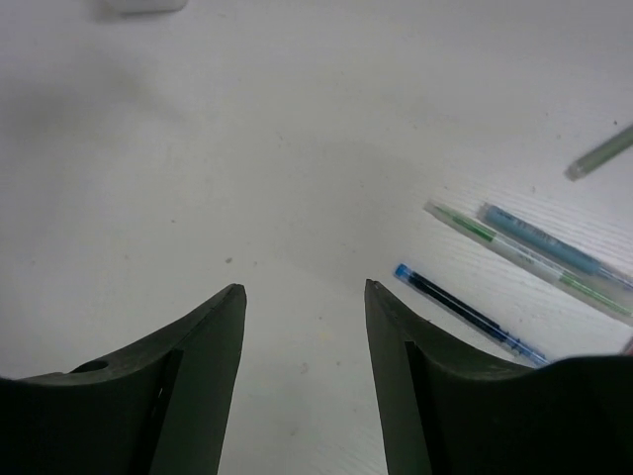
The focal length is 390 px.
Query: camera to the grey-green pen at (596, 158) distance pls
Result: About 26.2 cm.
Query: By how much, and which way, is the blue pen at (403, 272) off to the side of the gripper?
Result: Right by 6.7 cm.
Query: how much left or right till im lined up with the green-marked pen at (546, 269)
Result: Right by 15.6 cm.
Query: Would the hand remain short of the green-marked pen at (546, 269) following a 2.9 cm forward move along its axis?
Result: Yes.
Query: What forward distance along the tool axis separates the fingertips from the blue pen at (403, 272)?
Result: About 8.3 cm.
Query: To grab the grey-green pen at (596, 158), do I steer left or right?
Result: Right.
